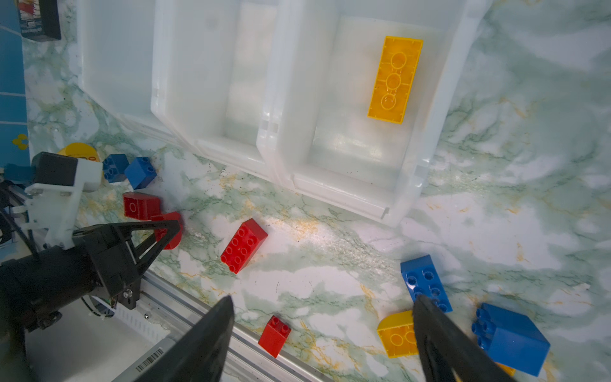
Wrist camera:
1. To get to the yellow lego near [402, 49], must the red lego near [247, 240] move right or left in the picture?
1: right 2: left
1: right
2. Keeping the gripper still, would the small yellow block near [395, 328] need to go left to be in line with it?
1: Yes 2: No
1: Yes
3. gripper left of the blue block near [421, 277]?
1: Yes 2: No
1: Yes
